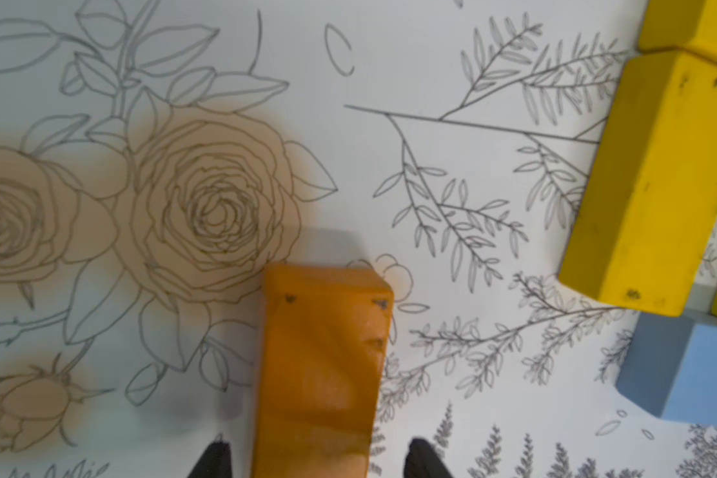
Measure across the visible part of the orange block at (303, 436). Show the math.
Physical span ~ 2.7 cm
Opposite edges: (255, 432), (371, 442)
Span in the image = sqrt((371 - 255)**2 + (442 - 432)**2) = 116 px
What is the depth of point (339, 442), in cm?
9.7
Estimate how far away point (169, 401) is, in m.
0.10
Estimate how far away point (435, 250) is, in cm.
11.1
